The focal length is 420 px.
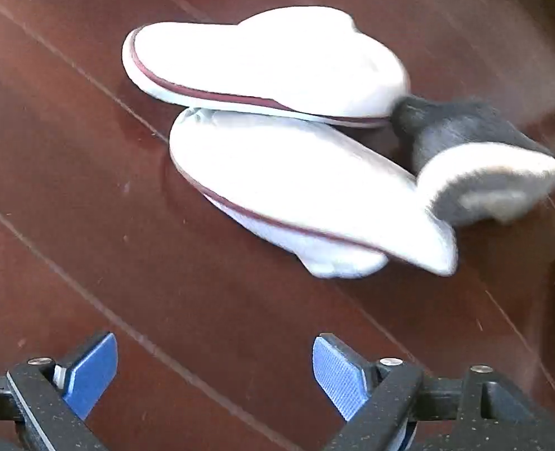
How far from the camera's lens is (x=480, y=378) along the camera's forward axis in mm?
87

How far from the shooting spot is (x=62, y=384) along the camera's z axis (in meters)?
0.087

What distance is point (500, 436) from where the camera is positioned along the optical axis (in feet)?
0.206

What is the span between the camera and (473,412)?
7.3 centimetres

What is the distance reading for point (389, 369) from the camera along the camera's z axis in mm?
97

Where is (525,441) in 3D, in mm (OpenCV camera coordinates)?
(48, 39, 60)

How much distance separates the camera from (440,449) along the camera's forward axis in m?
0.061

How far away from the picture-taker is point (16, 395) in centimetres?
7.1

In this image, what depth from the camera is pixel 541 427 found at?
0.209 ft

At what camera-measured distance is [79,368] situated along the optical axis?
0.311 feet
